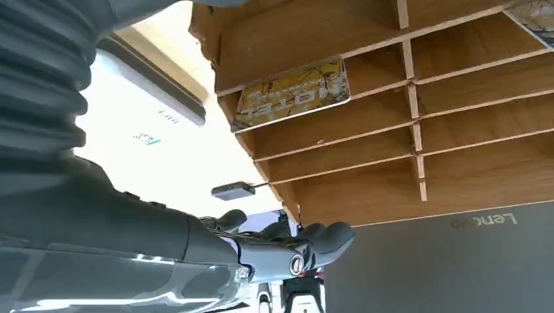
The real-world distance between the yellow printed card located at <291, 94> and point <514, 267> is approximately 29.6 cm.
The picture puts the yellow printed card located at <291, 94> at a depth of 12.9 cm.
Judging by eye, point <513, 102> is 16.6 cm from the camera.
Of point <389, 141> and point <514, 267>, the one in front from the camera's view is point <389, 141>.
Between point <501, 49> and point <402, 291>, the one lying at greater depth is point <402, 291>.
